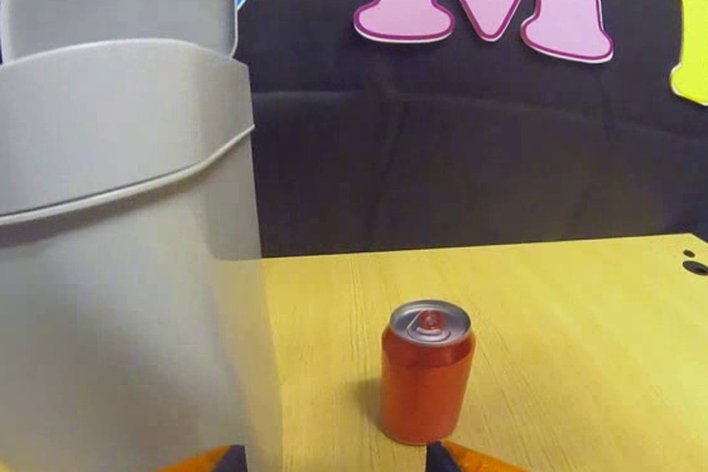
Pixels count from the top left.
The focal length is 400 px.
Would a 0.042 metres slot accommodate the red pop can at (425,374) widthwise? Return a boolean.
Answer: False
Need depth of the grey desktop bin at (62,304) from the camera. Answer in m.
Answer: 0.106 metres
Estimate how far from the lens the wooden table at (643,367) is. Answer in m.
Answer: 0.328 metres
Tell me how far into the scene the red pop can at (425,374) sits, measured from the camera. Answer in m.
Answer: 0.246 metres
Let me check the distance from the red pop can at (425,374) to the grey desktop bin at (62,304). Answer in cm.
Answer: 21.0 centimetres
